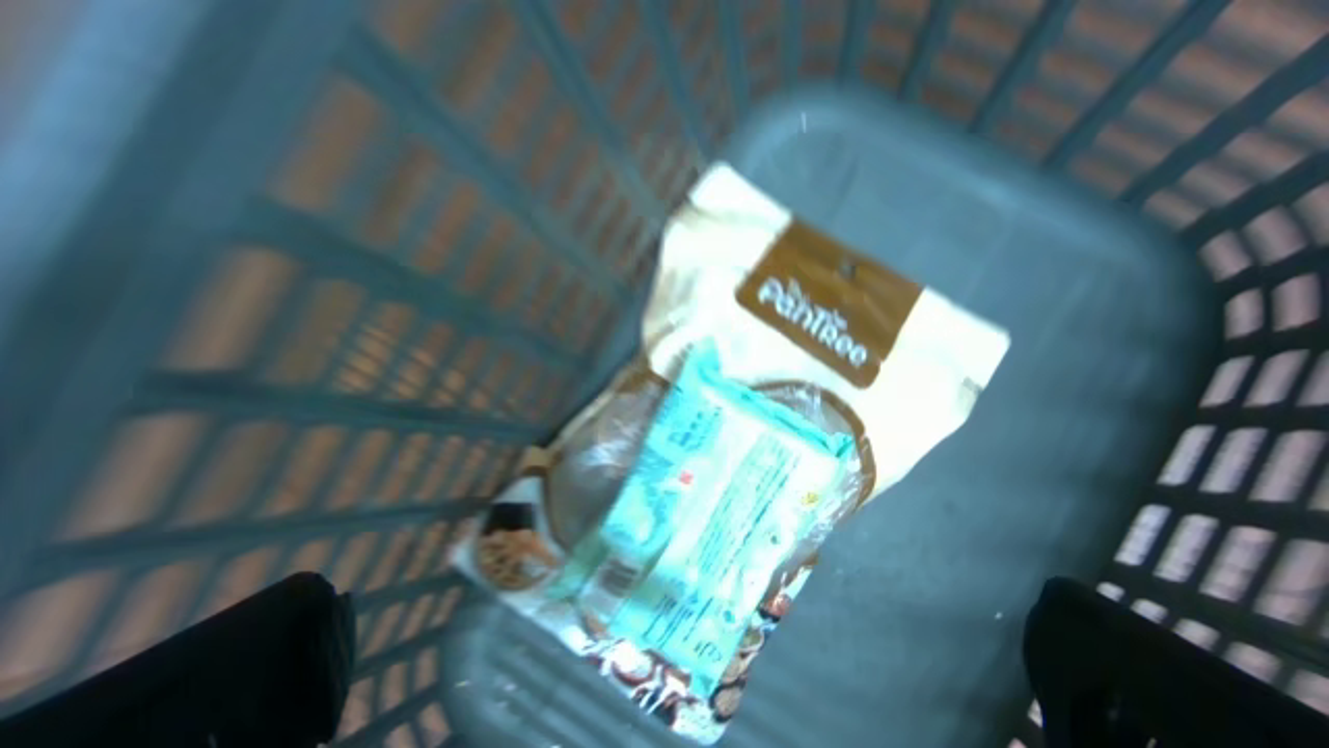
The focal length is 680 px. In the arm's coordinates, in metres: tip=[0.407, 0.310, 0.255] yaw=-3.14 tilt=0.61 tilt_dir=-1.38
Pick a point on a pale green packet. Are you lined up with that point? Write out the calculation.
Pale green packet: at (702, 526)
Where the gripper would land if lowered vertically: (719, 523)
Gap right in the image ≈ -0.007 m
Gap up in the image ≈ -0.001 m
Image right, in the arm's axes = (cos(yaw), sin(yaw)) = (cos(-3.14), sin(-3.14)) = (-1.000, -0.002)
Image up, in the arm's axes = (-sin(yaw), cos(yaw)) = (0.002, -1.000)
Move = gap right × image right + gap up × image up = -0.007 × (-1.000, -0.002) + (-0.001) × (0.002, -1.000) = (0.007, 0.001) m
Target = tip + move = (0.407, 0.310) + (0.007, 0.001) = (0.414, 0.311) m
Length of the move = √(0.007² + 0.001²) = 0.007 m
Lined up (within 0.02 m)? 0.007 < 0.02, so yes
